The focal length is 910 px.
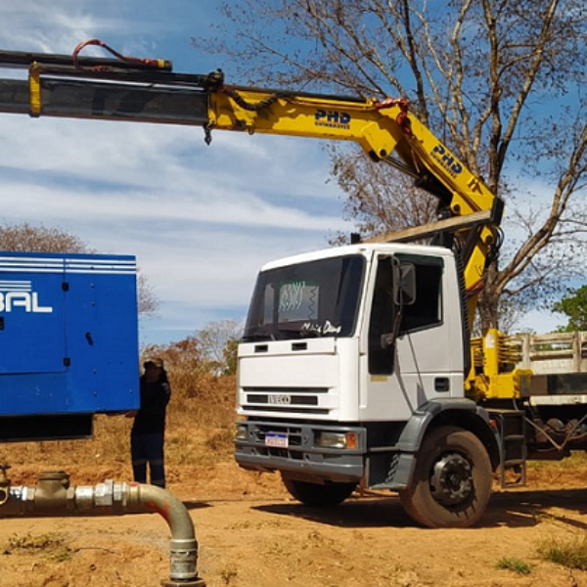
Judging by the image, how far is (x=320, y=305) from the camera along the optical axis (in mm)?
9867

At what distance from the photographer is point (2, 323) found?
32.8ft

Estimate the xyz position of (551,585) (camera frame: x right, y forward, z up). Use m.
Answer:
(2.30, 8.16, -2.61)

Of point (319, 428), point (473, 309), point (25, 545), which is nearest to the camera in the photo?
point (25, 545)

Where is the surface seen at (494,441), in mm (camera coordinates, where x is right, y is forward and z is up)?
(2295, 10445, -1692)

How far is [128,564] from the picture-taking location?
7684 millimetres

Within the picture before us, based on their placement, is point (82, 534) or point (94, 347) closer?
point (82, 534)

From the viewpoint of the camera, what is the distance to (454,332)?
398 inches

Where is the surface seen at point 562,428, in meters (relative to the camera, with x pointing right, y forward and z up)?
(3.34, 11.37, -1.67)

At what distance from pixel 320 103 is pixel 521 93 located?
982cm

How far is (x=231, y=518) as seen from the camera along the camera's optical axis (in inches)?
408

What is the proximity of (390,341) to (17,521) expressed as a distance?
14.3 ft

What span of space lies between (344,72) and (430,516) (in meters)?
13.1

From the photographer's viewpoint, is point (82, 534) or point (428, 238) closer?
point (82, 534)

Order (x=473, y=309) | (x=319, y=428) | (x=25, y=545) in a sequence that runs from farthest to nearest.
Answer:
(x=473, y=309)
(x=319, y=428)
(x=25, y=545)

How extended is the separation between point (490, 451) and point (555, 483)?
228 inches

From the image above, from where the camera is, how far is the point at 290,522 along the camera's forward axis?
10109mm

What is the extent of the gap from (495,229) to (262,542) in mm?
5172

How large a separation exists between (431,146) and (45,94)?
16.0ft

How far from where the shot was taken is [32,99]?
10016mm

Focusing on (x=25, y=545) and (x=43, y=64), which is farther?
(x=43, y=64)

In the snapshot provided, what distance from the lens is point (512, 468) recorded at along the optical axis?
10719mm

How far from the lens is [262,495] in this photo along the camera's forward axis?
13922mm
